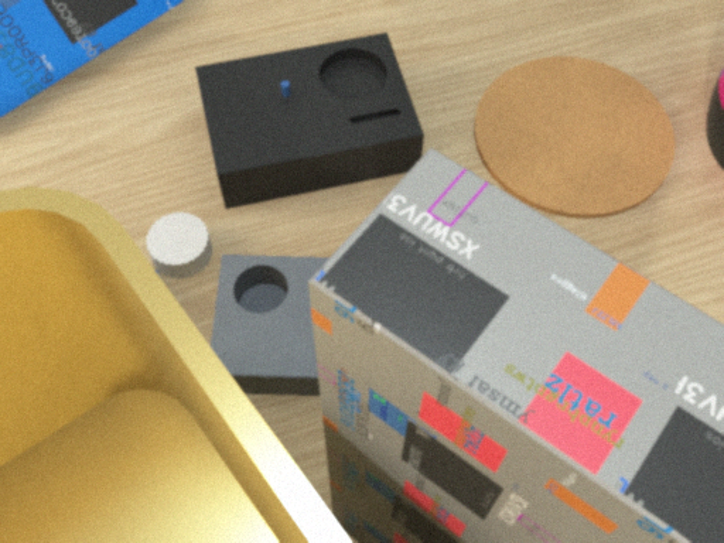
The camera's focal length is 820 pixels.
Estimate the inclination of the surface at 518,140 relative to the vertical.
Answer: 90°
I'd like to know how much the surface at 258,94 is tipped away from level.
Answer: 0°
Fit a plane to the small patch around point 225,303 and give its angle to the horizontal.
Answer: 1°
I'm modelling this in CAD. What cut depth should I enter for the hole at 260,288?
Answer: 1.8 cm
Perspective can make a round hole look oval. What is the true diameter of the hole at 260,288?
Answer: 2.4 cm
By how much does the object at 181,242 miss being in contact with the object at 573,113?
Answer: 14.4 cm
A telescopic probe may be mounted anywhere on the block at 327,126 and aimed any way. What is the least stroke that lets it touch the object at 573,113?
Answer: 3.2 cm
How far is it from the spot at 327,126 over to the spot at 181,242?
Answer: 8.9 cm
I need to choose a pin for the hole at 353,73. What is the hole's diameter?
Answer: 3.4 cm
